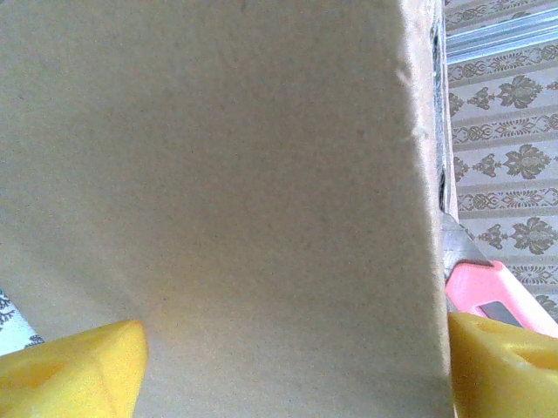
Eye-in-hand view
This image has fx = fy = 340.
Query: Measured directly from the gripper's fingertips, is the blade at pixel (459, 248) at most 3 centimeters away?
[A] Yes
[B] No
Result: [B] No
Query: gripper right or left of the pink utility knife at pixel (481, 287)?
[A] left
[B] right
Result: [A] left
